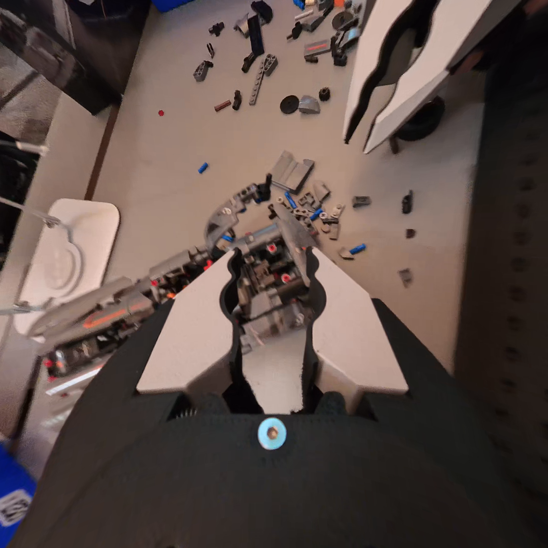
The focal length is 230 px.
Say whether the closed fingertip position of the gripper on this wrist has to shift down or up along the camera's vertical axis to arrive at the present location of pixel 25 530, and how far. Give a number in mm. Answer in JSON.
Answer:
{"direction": "down", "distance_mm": 61}

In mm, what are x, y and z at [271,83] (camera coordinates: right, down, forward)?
(-3, -245, 296)

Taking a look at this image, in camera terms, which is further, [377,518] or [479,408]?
[479,408]

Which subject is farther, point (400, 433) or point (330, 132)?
point (330, 132)

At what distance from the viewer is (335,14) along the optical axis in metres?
0.28

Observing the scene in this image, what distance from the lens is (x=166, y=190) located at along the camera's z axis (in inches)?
12.70

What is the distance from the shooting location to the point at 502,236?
17.9cm

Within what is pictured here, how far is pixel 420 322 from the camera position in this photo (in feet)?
0.67

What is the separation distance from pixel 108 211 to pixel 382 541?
432 mm

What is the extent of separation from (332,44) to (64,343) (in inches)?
16.75

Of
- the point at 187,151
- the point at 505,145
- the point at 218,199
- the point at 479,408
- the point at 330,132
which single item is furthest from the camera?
the point at 187,151

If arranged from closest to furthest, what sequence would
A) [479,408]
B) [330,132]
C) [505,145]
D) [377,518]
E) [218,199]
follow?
[377,518] < [479,408] < [505,145] < [330,132] < [218,199]

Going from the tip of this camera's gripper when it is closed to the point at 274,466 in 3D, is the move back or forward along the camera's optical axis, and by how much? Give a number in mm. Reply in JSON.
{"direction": "back", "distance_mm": 107}

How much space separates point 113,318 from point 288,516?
22.6 centimetres

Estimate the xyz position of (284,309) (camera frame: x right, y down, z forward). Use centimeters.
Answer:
(0.9, 3.1, 20.0)

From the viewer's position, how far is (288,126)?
0.28m

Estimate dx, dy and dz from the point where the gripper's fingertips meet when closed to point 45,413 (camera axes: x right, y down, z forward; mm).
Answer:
(-323, 213, 173)

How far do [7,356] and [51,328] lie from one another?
28.4 centimetres

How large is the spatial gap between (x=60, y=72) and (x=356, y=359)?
537 millimetres

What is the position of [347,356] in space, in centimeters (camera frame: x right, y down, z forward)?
(2.2, 2.5, 7.0)

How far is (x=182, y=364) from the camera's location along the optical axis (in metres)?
0.07

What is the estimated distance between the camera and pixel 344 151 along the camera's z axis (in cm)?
25.1

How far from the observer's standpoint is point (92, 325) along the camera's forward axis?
0.684 ft

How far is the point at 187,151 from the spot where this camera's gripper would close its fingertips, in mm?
261

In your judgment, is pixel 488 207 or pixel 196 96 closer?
pixel 488 207

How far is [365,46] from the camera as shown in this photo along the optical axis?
0.531 feet

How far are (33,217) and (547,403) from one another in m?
0.69
